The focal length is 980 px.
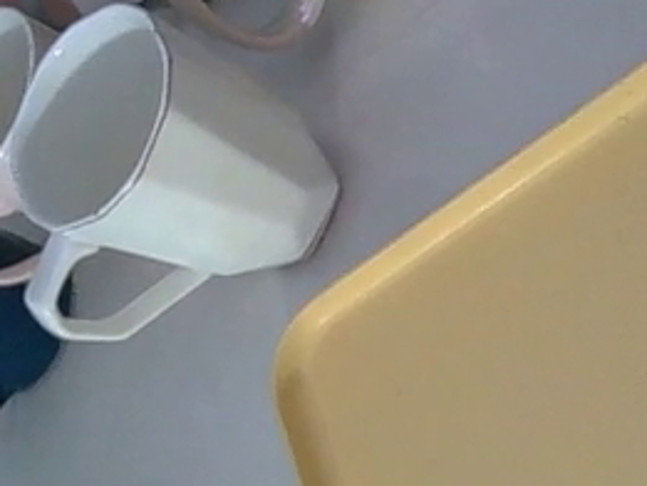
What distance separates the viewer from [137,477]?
445 mm

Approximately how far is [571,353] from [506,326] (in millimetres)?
28

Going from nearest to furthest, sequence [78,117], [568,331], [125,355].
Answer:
[568,331]
[78,117]
[125,355]

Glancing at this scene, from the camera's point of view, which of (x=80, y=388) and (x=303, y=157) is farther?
(x=80, y=388)

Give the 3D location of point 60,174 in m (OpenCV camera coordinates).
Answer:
(-0.097, -0.025, 0.366)

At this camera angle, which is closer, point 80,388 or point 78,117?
point 78,117

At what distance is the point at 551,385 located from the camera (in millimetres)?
327

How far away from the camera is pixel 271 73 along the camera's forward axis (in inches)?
18.18

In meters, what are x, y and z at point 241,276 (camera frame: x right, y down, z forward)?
(-0.036, 0.015, 0.438)

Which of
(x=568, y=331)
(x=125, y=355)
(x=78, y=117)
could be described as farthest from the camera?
(x=125, y=355)

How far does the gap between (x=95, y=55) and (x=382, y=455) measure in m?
0.186

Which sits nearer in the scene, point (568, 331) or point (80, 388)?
point (568, 331)

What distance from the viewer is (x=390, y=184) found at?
398 millimetres

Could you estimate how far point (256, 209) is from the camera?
368 mm

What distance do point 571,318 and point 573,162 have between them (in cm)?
5.7

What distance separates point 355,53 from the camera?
0.431 meters

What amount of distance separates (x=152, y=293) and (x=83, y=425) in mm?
118

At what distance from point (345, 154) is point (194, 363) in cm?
11.6

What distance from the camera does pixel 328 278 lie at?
40.6 centimetres

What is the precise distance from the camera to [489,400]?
340 millimetres

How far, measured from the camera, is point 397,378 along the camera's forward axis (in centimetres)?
36.8

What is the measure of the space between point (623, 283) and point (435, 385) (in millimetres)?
79

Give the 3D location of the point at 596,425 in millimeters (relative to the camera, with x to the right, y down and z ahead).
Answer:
(89, 60, 313)
